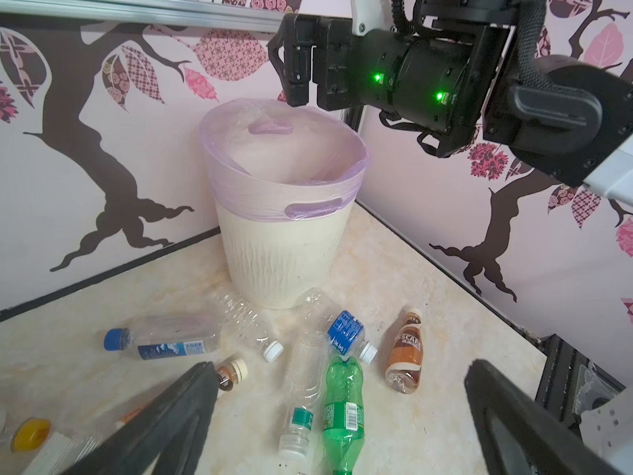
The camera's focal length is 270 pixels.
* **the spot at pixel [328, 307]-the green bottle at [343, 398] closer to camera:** the green bottle at [343, 398]
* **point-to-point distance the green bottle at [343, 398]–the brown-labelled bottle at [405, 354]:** 5.3 inches
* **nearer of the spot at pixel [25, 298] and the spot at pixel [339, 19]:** the spot at pixel [339, 19]
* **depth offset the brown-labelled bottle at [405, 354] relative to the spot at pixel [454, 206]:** -8.6 inches
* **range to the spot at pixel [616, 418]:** 11.6 inches
